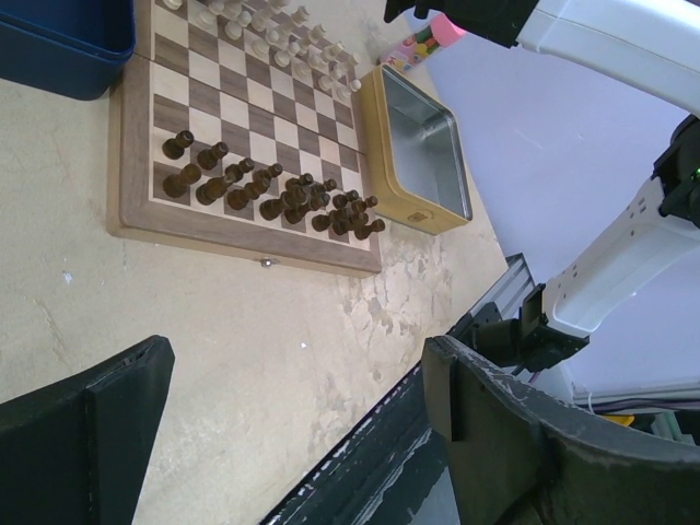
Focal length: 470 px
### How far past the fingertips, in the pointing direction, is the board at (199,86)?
Approx. 12.0in.

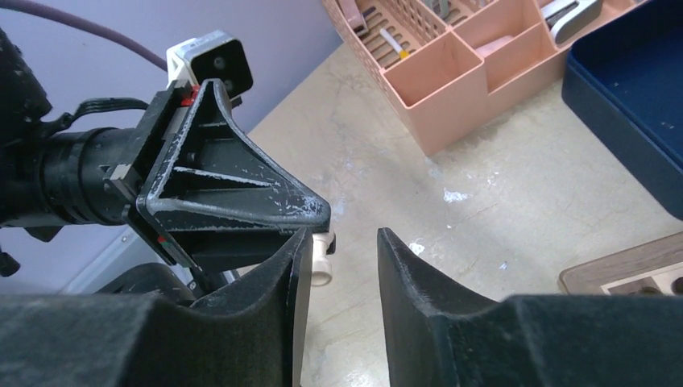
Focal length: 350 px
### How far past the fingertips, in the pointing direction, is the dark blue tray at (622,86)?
Approx. 8.8in.

